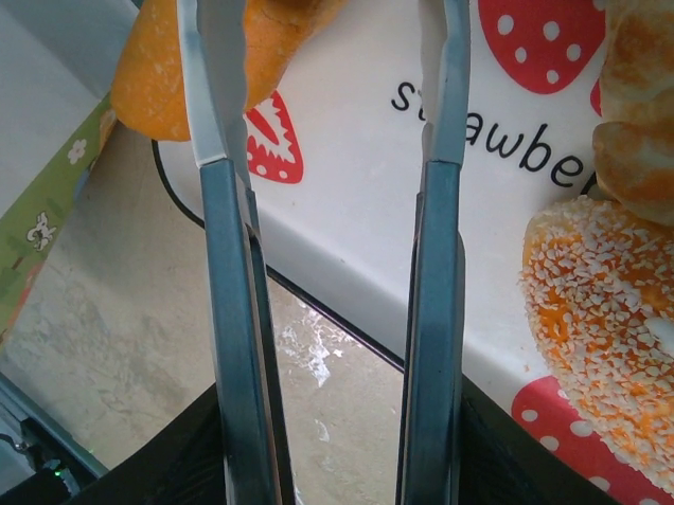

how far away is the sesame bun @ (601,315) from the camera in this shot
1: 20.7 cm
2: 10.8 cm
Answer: 2
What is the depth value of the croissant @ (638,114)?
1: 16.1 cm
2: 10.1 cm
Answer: 2
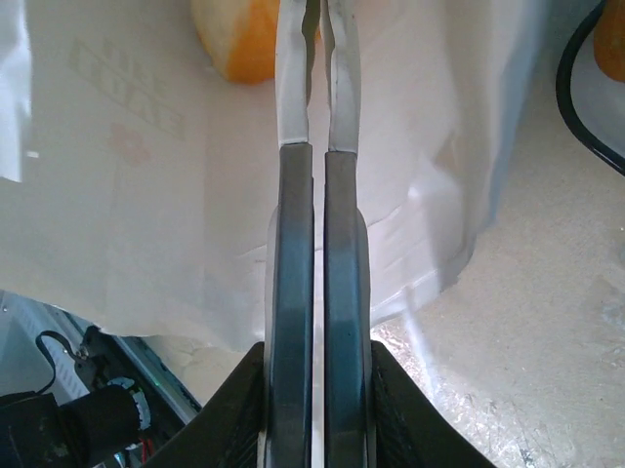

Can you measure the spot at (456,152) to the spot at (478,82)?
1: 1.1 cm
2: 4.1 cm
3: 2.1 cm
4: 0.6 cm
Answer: 2
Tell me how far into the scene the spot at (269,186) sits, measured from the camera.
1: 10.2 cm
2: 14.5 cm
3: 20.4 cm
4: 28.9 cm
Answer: 4
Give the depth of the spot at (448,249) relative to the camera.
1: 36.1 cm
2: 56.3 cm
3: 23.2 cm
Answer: 3
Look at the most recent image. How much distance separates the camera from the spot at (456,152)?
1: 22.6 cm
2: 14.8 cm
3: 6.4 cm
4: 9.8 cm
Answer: 1
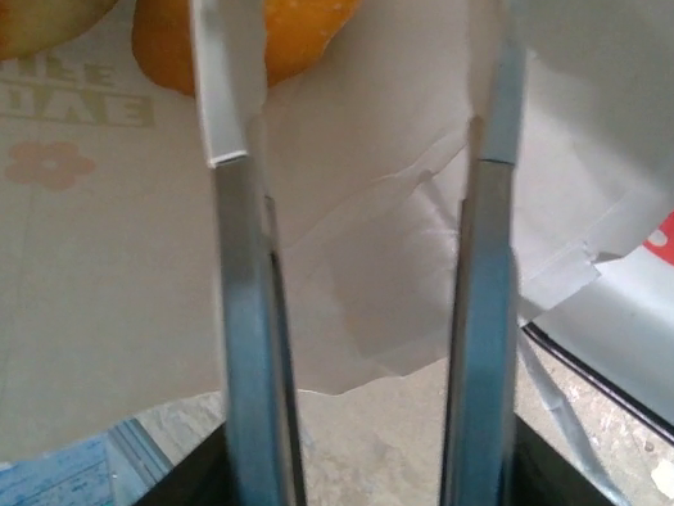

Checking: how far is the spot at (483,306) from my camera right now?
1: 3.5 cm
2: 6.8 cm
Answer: 2
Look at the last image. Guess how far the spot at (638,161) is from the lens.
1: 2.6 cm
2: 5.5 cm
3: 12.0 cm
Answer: 3
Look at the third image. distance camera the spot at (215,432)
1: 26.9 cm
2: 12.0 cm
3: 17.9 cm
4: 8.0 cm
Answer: 4
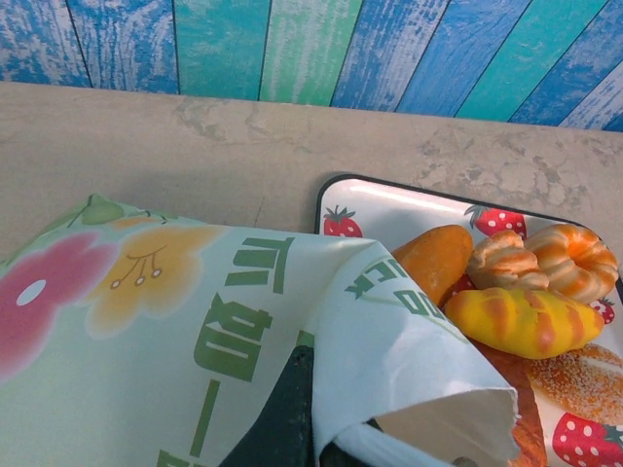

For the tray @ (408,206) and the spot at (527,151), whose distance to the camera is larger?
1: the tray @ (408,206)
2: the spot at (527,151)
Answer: 2
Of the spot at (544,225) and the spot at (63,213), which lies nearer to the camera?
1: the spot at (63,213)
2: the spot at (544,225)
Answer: 1
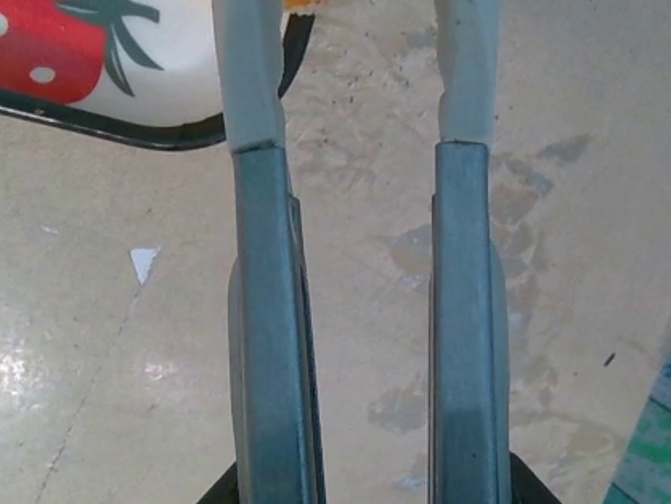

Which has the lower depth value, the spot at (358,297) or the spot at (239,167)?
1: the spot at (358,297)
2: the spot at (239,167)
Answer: 2
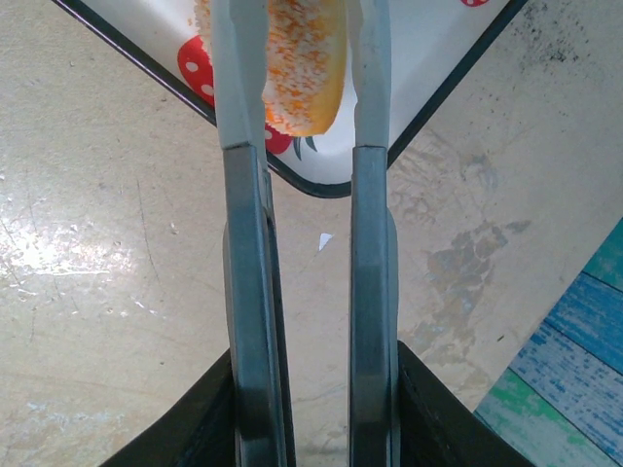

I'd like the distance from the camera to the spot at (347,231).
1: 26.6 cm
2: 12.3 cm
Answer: 1
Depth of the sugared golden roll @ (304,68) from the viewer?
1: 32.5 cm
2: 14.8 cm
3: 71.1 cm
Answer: 2
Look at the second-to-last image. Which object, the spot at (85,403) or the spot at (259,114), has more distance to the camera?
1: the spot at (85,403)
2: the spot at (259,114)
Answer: 1
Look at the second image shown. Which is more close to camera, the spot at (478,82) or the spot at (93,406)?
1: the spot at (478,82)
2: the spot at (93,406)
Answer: 1
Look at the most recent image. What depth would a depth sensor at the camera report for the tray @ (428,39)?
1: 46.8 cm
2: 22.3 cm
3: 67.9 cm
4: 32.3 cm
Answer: 2
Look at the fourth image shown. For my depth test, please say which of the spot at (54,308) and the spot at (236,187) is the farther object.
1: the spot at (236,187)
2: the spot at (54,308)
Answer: 1
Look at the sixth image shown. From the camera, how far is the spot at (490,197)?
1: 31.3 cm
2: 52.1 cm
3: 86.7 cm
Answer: 1
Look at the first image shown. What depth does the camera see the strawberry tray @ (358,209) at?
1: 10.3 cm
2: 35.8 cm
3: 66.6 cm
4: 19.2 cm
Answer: 4
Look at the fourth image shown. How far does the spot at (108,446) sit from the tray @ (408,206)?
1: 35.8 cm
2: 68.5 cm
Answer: 1
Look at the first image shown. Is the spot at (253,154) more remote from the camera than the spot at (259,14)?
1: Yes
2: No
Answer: 1
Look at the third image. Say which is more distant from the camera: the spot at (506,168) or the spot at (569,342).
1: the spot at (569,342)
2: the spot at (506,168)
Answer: 1
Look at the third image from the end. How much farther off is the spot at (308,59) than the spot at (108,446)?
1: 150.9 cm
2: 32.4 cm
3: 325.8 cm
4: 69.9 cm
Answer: 2
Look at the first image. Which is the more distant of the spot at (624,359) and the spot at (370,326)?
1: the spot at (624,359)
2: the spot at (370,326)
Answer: 2
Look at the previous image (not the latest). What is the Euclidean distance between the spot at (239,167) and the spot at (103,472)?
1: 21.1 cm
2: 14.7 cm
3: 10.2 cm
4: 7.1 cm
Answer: 1
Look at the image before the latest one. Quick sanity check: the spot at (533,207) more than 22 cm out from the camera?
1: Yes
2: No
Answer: 1
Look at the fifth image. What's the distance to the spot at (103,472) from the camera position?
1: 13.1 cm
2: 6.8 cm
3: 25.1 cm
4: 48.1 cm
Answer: 3
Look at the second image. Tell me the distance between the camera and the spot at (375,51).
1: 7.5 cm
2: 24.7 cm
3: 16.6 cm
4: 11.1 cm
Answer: 2
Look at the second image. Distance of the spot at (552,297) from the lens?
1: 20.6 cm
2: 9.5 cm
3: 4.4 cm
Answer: 1
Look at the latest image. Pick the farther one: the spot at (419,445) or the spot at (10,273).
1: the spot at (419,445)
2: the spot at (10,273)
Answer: 2
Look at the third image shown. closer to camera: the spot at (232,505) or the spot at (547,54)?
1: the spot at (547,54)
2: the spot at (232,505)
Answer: 2
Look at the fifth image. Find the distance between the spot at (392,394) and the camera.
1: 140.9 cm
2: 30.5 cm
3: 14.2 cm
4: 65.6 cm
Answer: 2
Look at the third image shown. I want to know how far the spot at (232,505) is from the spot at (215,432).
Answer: 1.1 cm
